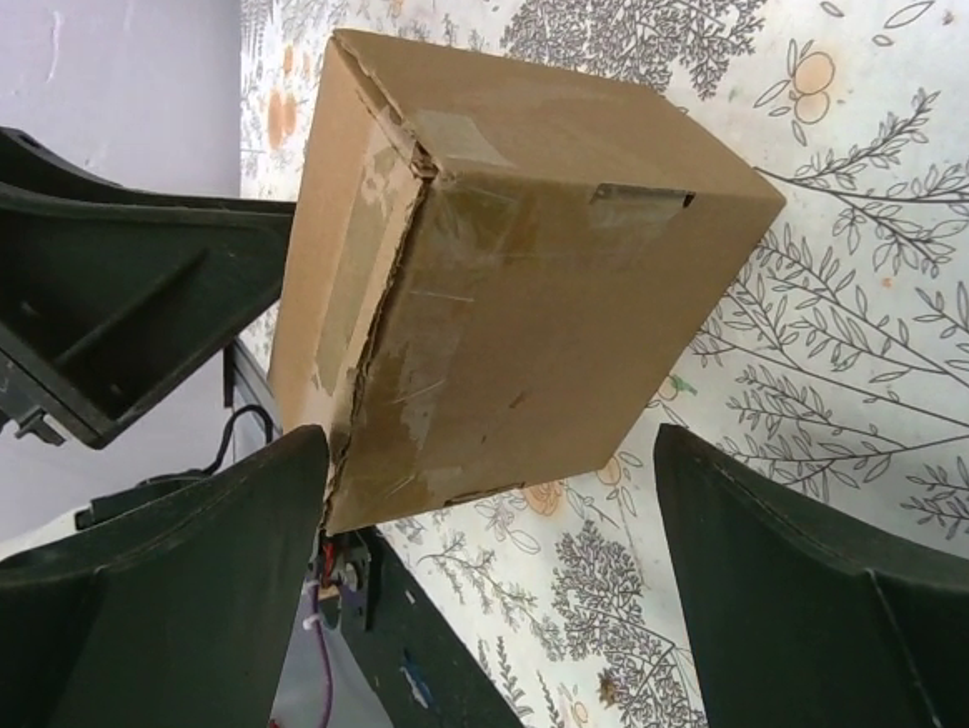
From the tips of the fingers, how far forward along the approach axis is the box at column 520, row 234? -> 2 cm.
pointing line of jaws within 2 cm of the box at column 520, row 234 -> Nope.
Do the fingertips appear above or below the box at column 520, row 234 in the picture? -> Below.
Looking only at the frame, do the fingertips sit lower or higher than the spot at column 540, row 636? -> Higher.
